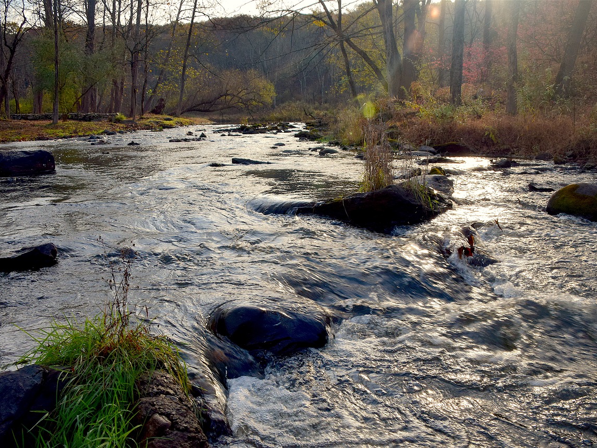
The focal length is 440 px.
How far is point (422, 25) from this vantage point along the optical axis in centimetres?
2271

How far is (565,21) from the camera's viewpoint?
62.8ft

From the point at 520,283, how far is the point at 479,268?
0.49 meters

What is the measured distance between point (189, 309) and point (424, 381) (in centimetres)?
160

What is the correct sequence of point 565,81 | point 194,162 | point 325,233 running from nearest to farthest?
point 325,233
point 194,162
point 565,81

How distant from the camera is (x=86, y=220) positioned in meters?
5.46

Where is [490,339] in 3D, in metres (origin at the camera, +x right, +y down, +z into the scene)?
(1.25, 0.75, 2.88)

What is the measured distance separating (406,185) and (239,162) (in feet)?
19.4

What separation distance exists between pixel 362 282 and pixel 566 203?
3545 mm

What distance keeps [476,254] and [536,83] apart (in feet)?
43.1

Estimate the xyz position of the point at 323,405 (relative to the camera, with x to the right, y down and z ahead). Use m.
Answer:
(0.13, 0.91, 2.22)

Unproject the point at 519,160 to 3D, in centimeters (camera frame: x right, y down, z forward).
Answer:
(514, -148, 1025)

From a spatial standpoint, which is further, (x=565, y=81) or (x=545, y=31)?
(x=545, y=31)

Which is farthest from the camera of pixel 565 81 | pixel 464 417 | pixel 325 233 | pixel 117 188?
pixel 565 81

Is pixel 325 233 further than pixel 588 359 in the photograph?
Yes

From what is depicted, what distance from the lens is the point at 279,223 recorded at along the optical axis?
18.4ft

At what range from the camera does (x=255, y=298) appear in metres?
3.20

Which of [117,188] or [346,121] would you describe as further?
[346,121]

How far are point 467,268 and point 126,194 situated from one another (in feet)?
17.8

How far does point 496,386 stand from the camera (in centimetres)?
236

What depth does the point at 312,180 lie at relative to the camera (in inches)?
321

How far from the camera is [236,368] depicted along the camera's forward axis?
251cm

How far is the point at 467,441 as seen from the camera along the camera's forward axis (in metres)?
1.96
